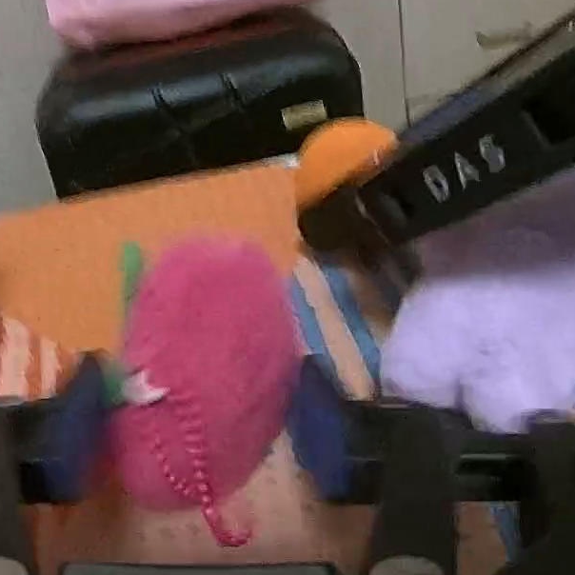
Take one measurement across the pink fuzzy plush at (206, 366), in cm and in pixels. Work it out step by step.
Physical size ≈ 5.8 cm
Edges: (176, 507), (234, 241)
Size in pixels = √((234 - 176)² + (507 - 241)²) = 272 px
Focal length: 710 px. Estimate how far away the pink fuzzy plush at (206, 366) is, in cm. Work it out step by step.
Depth = focal length × physical size / size in pixels = 710 × 5.8 / 272 = 15.1 cm
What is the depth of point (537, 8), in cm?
97.7
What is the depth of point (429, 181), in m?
0.156
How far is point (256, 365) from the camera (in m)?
0.141
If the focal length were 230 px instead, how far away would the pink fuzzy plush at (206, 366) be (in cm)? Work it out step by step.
Depth = focal length × physical size / size in pixels = 230 × 5.8 / 272 = 4.9 cm
